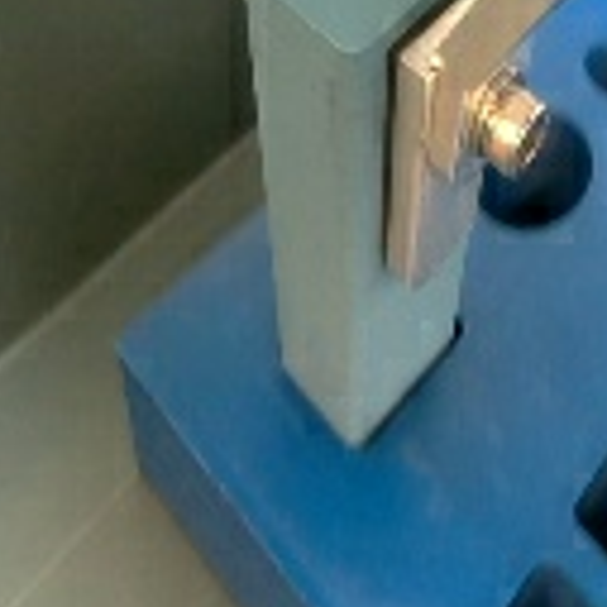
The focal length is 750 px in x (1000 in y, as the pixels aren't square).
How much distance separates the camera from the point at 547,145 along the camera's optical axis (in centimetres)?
24.4

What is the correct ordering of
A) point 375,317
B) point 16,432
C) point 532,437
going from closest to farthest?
point 375,317, point 532,437, point 16,432

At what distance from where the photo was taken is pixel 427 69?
11.3 cm

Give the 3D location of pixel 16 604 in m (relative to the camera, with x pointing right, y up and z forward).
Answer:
(-0.080, -0.063, 0.210)

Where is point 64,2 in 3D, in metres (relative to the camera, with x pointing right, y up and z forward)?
(-0.073, 0.069, 0.231)

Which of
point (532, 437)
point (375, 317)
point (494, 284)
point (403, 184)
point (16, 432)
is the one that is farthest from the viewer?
point (16, 432)

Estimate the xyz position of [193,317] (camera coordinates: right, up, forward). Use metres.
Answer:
(-0.029, -0.003, 0.196)

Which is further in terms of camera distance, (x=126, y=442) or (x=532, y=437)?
(x=126, y=442)

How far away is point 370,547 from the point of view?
0.558 ft

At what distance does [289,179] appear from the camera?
0.466 feet

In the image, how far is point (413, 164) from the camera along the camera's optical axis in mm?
125

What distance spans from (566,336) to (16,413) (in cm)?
16.7

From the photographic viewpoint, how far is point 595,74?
260 mm

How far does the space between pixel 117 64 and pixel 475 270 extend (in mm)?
129

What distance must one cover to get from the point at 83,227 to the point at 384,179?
155mm

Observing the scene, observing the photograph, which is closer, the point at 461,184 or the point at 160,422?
the point at 461,184

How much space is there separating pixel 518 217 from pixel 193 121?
0.122m

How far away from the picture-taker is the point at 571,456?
183 millimetres

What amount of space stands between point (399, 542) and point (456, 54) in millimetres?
91

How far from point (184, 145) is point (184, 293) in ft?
0.306

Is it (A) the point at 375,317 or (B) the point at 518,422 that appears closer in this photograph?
(A) the point at 375,317

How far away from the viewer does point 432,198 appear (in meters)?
0.133

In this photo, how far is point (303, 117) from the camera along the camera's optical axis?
0.128 meters
